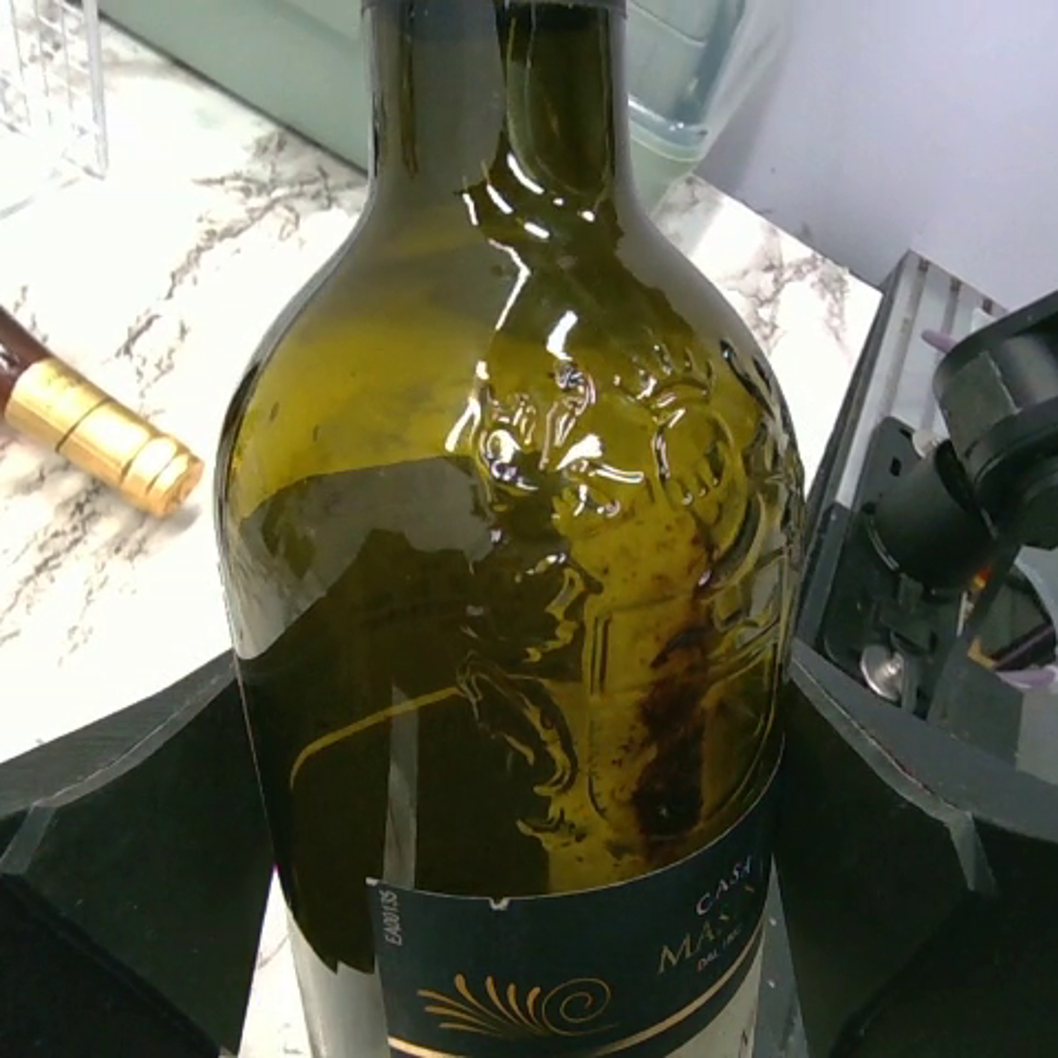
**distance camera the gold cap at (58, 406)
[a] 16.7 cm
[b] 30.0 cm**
b

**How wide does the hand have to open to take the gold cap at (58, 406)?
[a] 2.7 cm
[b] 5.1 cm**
a

